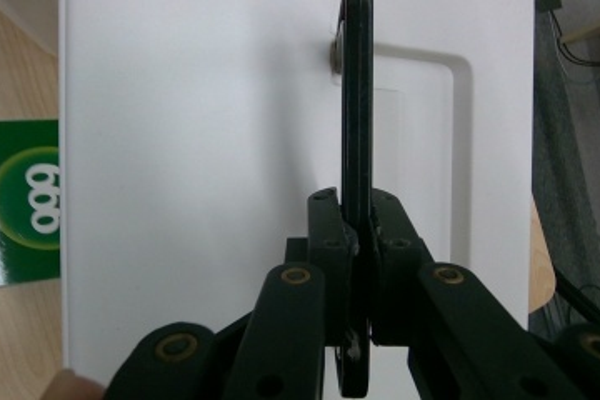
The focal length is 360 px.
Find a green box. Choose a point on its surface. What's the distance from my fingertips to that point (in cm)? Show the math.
Where the fingertips would meet: pixel (349, 220), depth ≈ 11.2 cm
Green box: pixel (14, 145), depth ≈ 18.5 cm
Forward = object depth - fingertip depth = 18.5 - 11.2 = 7.3 cm
Right of the fingertips ≈ -16.7 cm
Down from the fingertips ≈ -3.4 cm
Total distance = √(forward² + right² + down²) = √(7.3² + (-16.7)² + (-3.4)²) = 18.5 cm
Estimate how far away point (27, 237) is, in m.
0.186
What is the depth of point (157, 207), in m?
0.131
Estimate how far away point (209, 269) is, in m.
0.143
